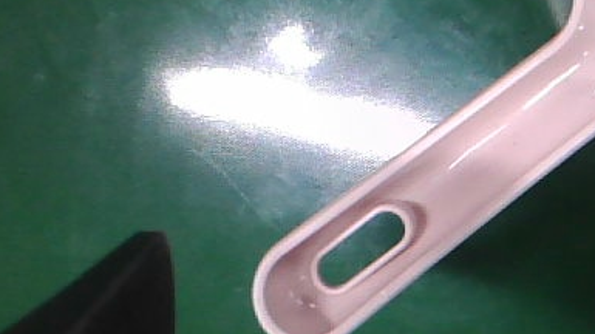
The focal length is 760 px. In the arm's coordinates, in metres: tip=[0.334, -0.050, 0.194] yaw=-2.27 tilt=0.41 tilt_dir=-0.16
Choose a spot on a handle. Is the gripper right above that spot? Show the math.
Handle: pixel (453, 180)
Spot straight below the gripper: (459, 191)
Error right in the picture ~ -0.002 m
Error up in the picture ~ 0.002 m
Picture right, in the arm's axes = (cos(yaw), sin(yaw)) = (cos(-2.27), sin(-2.27)) = (-0.644, -0.765)
Picture up, in the arm's axes = (-sin(yaw), cos(yaw)) = (0.765, -0.644)
Move = error right * picture right + error up * picture up = -0.002 * (-0.644, -0.765) + 0.002 * (0.765, -0.644) = (0.003, 0.000) m
Goal = tip + move = (0.334, -0.050) + (0.003, 0.000) = (0.337, -0.050) m
Distance to move = sqrt(0.003**2 + 0.000**2) = 0.003 m
Lined up (within 0.02 m)? 0.003 < 0.02, so yes
